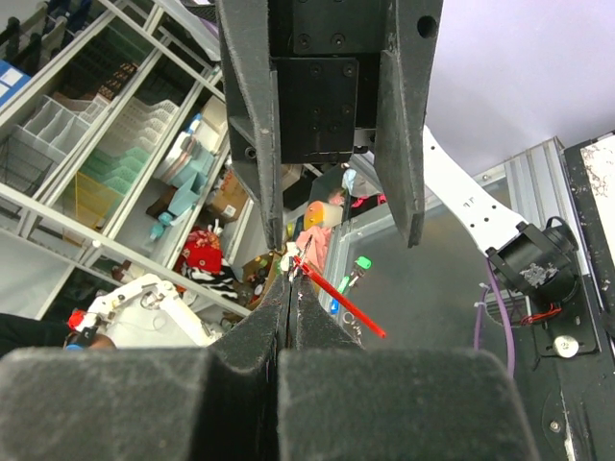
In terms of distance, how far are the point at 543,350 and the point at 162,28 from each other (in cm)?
261.3

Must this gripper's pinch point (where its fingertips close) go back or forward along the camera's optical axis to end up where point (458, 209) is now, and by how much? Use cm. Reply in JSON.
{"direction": "forward", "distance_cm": 33.7}

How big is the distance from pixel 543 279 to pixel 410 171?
0.42m

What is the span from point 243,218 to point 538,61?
1.88 m

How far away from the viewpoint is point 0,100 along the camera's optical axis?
1.67 meters

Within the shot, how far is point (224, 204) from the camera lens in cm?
224.1

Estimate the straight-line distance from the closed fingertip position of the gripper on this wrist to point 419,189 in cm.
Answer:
5.9

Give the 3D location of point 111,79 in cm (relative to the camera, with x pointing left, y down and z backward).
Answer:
(110.8, -85.7, -208.6)

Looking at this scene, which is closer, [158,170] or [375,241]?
[375,241]

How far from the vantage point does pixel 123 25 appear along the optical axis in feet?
7.09

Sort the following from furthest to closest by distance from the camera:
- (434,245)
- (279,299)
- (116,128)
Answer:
(116,128), (434,245), (279,299)

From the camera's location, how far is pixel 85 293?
84.76 inches

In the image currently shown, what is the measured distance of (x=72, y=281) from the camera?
6.969ft

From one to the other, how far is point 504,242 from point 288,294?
425 millimetres

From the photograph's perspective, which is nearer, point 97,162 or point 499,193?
point 499,193

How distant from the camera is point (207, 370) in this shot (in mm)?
37

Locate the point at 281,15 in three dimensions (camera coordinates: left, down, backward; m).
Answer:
(0.012, -0.088, -0.153)

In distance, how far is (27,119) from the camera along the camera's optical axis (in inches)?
70.65

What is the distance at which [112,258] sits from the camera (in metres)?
2.04

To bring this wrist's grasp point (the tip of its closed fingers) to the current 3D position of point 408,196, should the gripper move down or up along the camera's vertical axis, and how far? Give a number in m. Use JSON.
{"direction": "up", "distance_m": 0.032}

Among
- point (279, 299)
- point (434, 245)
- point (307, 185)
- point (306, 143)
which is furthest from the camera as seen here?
point (307, 185)

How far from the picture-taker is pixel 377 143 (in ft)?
0.59

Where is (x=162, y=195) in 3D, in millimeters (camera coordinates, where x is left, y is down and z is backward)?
(896, -226, -2288)

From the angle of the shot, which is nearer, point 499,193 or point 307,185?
point 499,193

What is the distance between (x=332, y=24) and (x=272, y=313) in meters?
0.12

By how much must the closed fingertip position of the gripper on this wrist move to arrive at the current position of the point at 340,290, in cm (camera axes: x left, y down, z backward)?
(-7.9, 12.0, -76.1)

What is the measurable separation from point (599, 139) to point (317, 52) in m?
0.67
